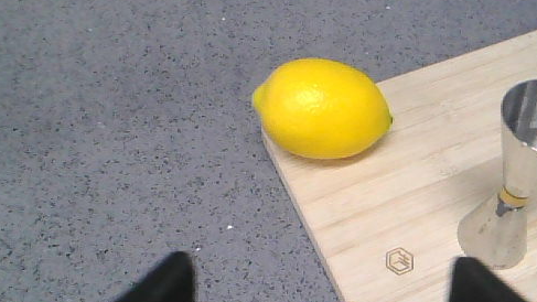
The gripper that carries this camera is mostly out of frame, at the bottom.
Say whether the arm needs to shift left or right to align with the small stamped logo @ x=398, y=259.
right
Distance the end effector must still advance to come level with the small stamped logo @ x=398, y=259 (inches)? No need to be exact.
7 inches
